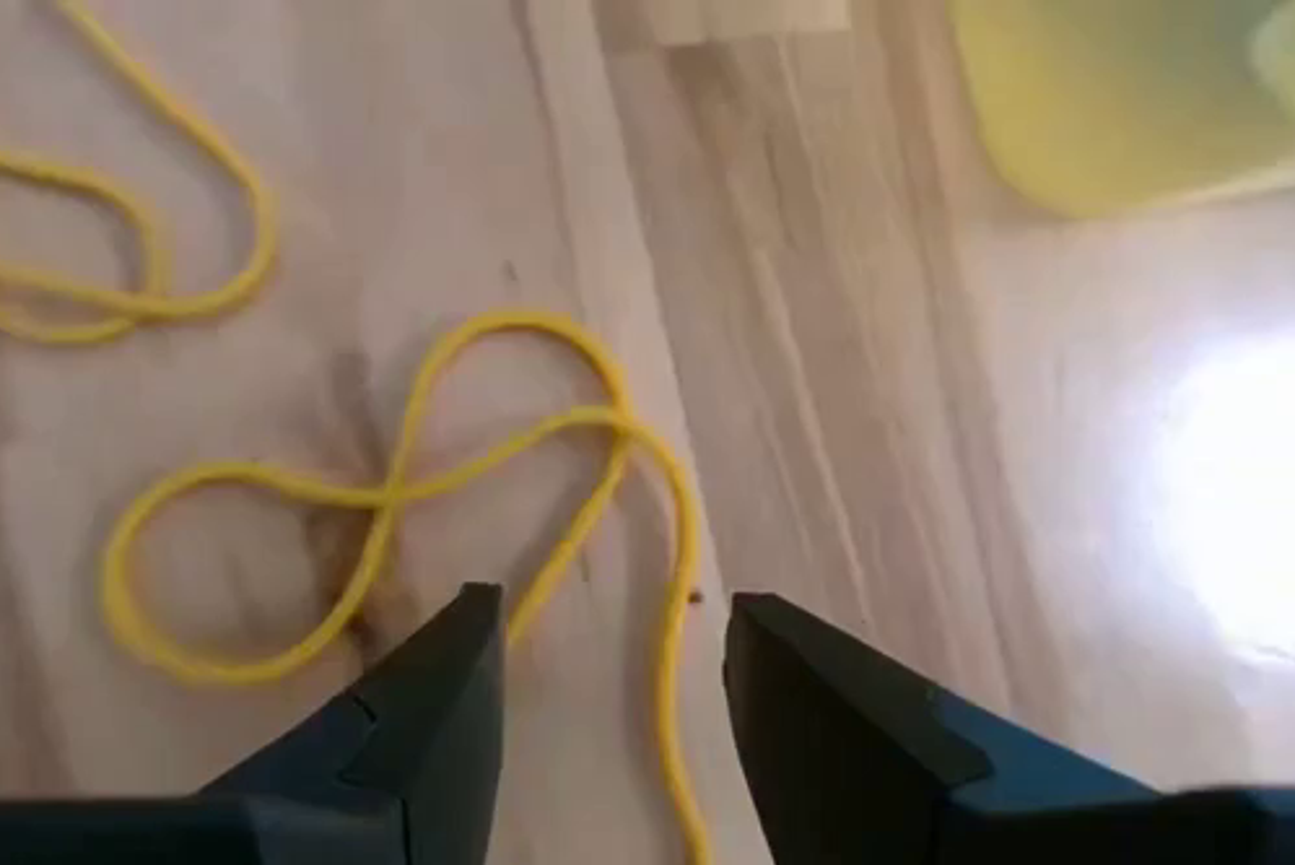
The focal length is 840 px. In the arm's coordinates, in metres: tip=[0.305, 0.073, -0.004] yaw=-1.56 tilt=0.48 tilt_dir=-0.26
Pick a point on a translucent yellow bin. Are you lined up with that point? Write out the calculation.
Translucent yellow bin: pixel (1246, 76)
Going straight down, the gripper lands at: (613, 607)
Gap right in the picture ≈ 0.114 m
Gap up in the picture ≈ 0.091 m
Picture right, in the arm's axes = (cos(yaw), sin(yaw)) = (cos(-1.56), sin(-1.56)) = (0.011, -1.000)
Picture up, in the arm's axes = (-sin(yaw), cos(yaw)) = (1.000, 0.011)
Move = gap right × picture right + gap up × picture up = 0.114 × (0.011, -1.000) + 0.091 × (1.000, 0.011) = (0.092, -0.113) m
Target = tip + move = (0.305, 0.073) + (0.092, -0.113) = (0.397, -0.040) m
Length of the move = √(0.092² + (-0.113)²) = 0.146 m
Lined up (within 0.02 m)? 0.146 ≥ 0.02, so no
